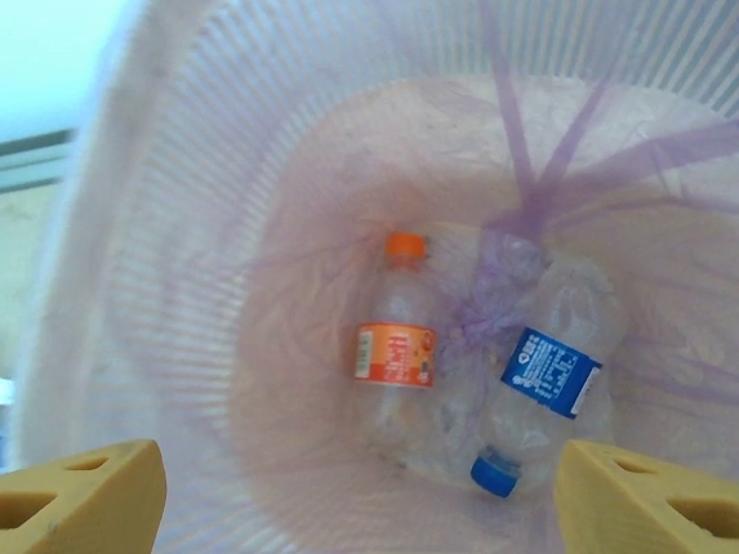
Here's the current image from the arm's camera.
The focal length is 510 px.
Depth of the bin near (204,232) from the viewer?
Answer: 20.6cm
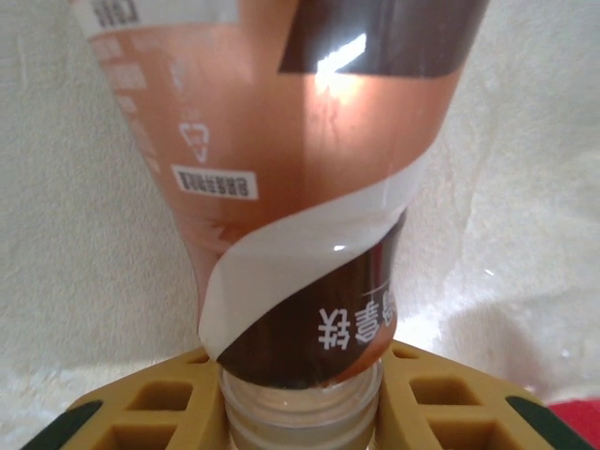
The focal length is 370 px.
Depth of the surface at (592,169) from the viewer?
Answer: 9.9cm
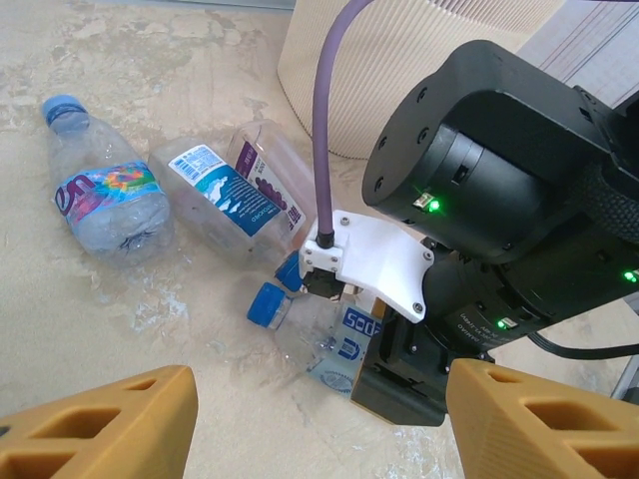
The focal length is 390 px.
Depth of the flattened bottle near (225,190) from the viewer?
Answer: 31.0cm
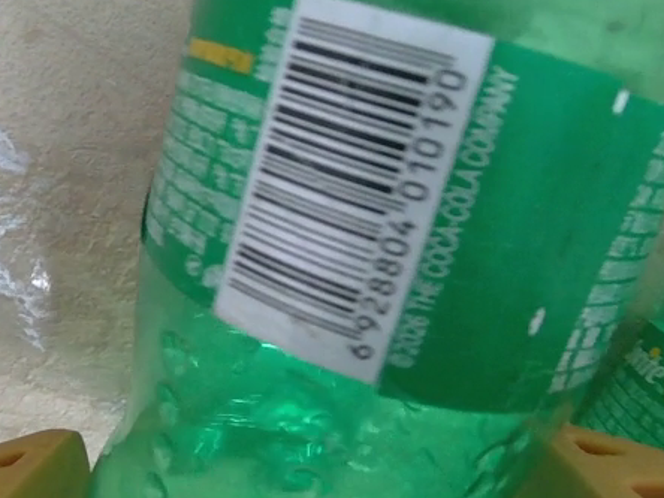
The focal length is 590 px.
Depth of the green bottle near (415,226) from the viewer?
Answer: 6.0cm
